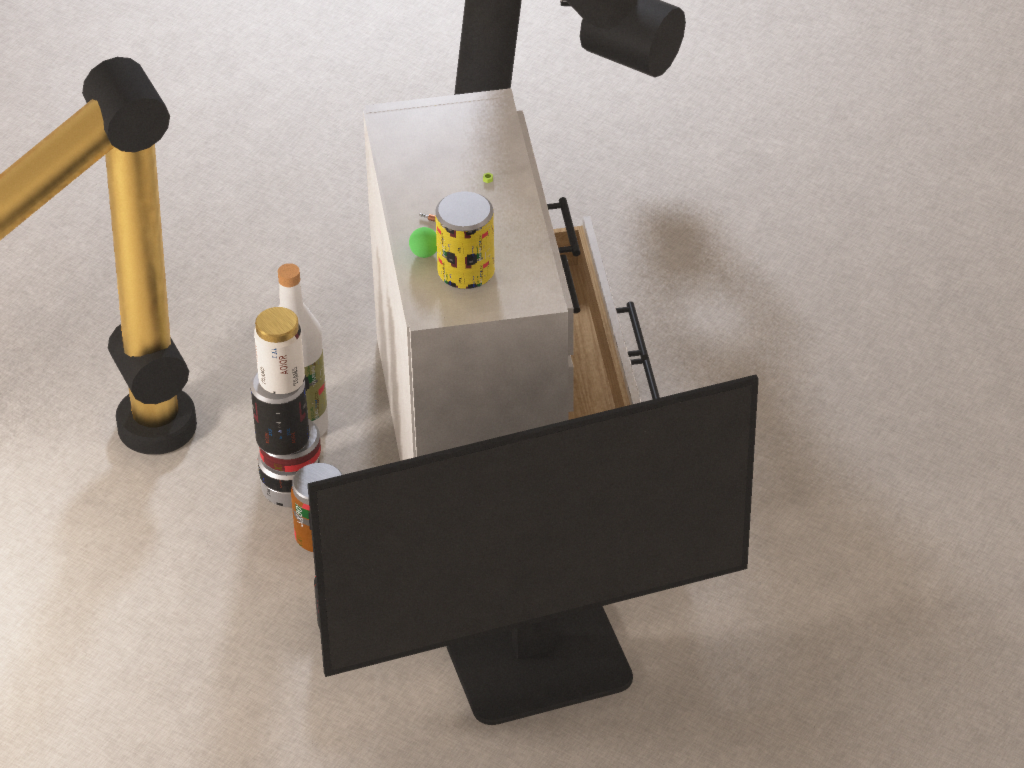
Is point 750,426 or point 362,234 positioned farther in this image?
point 362,234

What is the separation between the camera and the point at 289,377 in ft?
14.006

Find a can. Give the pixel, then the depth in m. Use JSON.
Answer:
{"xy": [280, 419], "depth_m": 4.311}

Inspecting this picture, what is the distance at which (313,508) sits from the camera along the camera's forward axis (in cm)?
388.7

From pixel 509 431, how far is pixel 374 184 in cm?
39.5

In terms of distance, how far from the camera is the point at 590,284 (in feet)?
14.735

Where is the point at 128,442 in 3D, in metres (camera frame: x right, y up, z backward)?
(-0.544, -0.083, -4.512)

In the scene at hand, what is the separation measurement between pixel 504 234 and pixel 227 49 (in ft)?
3.688

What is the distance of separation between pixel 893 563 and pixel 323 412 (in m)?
0.831

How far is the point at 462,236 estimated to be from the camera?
4.037 metres

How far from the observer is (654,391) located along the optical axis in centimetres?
449.8

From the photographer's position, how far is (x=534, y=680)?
13.792 ft

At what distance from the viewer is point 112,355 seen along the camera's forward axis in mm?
4459

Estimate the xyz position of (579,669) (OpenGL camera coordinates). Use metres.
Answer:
(0.089, -0.378, -4.216)

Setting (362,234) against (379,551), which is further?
(362,234)

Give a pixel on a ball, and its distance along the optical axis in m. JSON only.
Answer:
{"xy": [423, 242], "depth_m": 4.123}

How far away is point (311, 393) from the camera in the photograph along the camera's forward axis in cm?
446.5

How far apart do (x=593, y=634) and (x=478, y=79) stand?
83.0 centimetres

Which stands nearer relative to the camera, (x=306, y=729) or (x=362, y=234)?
(x=306, y=729)
